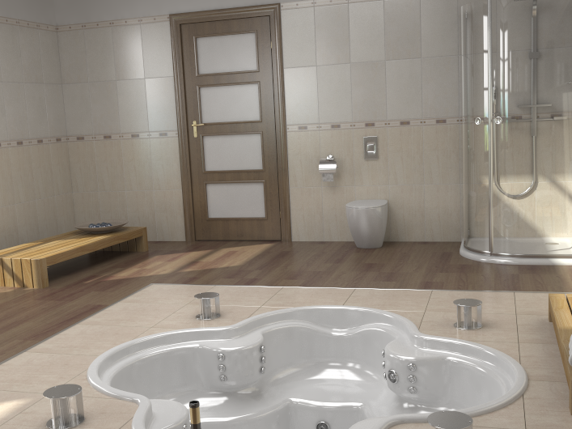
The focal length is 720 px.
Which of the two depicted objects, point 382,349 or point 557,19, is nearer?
point 382,349

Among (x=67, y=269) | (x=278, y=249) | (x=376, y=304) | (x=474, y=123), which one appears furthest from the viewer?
(x=278, y=249)

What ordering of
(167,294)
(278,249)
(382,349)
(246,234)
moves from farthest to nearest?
(246,234) > (278,249) > (167,294) > (382,349)

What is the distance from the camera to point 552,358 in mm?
3306

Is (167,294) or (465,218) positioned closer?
(167,294)

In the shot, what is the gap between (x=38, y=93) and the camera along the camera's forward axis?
22.0ft

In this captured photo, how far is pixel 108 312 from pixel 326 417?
5.01ft

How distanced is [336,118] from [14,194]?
2936 mm

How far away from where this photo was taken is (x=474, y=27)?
526 centimetres

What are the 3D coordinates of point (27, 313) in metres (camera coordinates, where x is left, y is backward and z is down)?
(1.65, -4.54, 0.63)

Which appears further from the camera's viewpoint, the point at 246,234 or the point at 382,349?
the point at 246,234

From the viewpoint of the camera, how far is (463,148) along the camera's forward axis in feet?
18.4

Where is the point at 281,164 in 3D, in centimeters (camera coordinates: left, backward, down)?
(4, -655, -45)

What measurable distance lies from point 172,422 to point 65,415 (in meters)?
0.43

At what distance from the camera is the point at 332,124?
638 centimetres

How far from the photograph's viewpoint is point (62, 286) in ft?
17.3

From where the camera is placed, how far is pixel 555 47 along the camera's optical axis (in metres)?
4.98

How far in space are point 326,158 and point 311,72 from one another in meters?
0.77

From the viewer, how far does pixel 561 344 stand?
10.1 ft

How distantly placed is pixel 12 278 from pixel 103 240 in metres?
0.85

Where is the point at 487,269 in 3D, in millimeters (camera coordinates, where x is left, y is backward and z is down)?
(-1438, -5144, 390)

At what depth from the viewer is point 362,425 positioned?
2.81 m

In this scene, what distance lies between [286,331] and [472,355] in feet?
3.79
